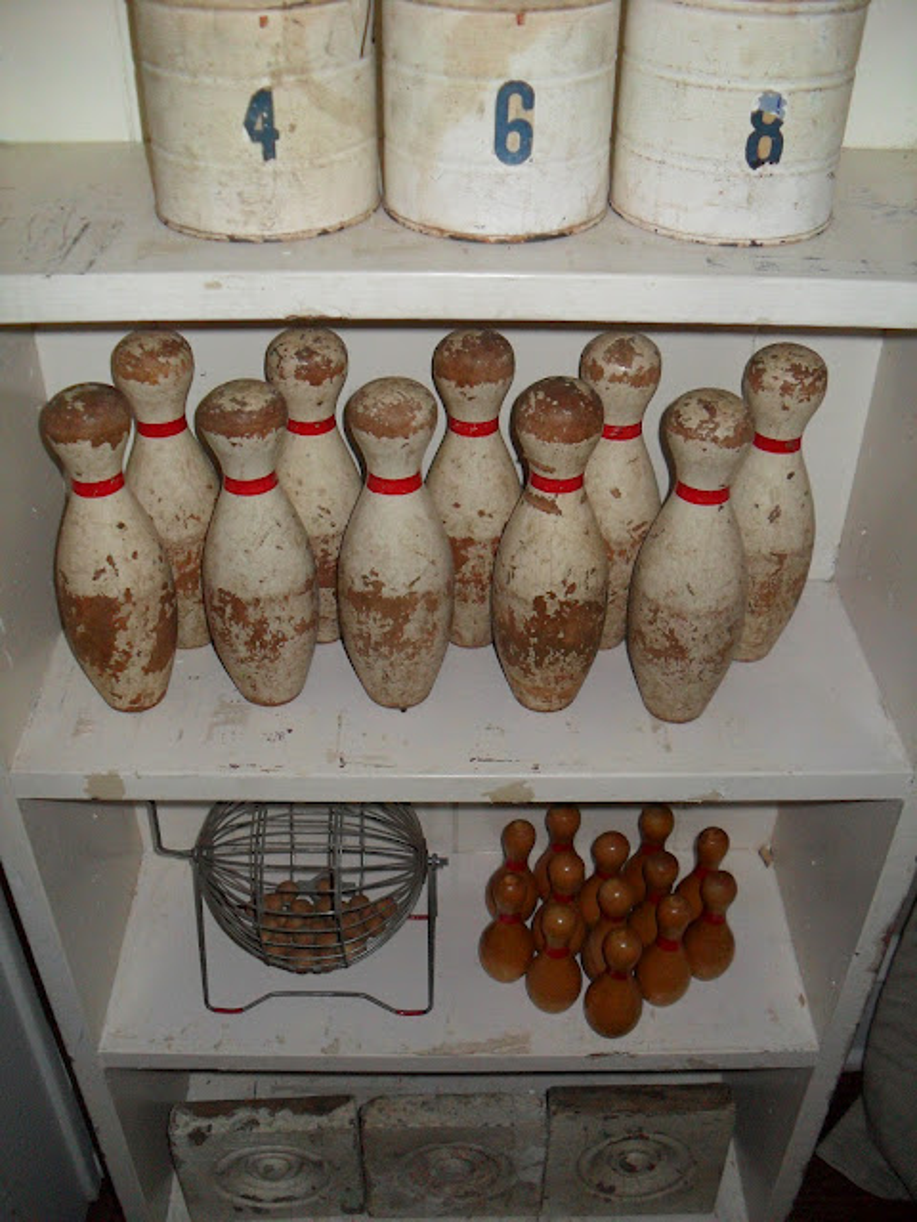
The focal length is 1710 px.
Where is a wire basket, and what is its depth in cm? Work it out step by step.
Position in the image: (310, 883)
Endpoints: (157, 848), (432, 894)
Size in the image = √((432 − 157)² + (894 − 848)²) = 279 px
Actual size ≈ 25.9 cm
Distance from the camera = focal length × actual size ÷ size in the image = 1710 × 25.9 ÷ 279 = 158.7 cm
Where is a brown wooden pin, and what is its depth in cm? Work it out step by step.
Position in the image: (616, 988)
Endpoints: (608, 1037), (625, 927)
Size in the image = √((625 − 608)² + (1037 − 927)²) = 111 px
Actual size ≈ 9.8 cm
Distance from the camera = focal length × actual size ÷ size in the image = 1710 × 9.8 ÷ 111 = 151.0 cm
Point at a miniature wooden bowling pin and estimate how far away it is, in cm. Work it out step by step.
Position in the image: (396, 550)
Endpoints: (392, 379), (396, 707)
Size in the image = √((396 − 392)² + (707 − 379)²) = 328 px
Actual size ≈ 24.1 cm
Distance from the camera = focal length × actual size ÷ size in the image = 1710 × 24.1 ÷ 328 = 125.6 cm
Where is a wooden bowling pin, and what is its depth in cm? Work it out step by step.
Position in the image: (551, 550)
Endpoints: (543, 711), (562, 379)
Size in the image = √((562 − 543)² + (711 − 379)²) = 333 px
Actual size ≈ 24.4 cm
Distance from the camera = focal length × actual size ÷ size in the image = 1710 × 24.4 ÷ 333 = 125.3 cm
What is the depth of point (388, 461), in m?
1.213
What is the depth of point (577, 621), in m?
1.273
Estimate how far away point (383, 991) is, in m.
1.552
